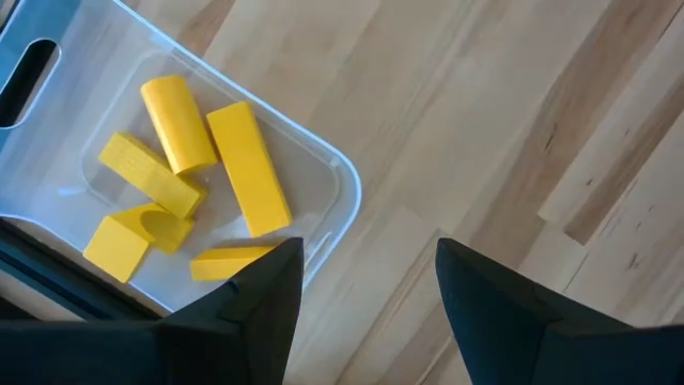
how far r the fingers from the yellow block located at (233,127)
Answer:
It measures 6.5 in.
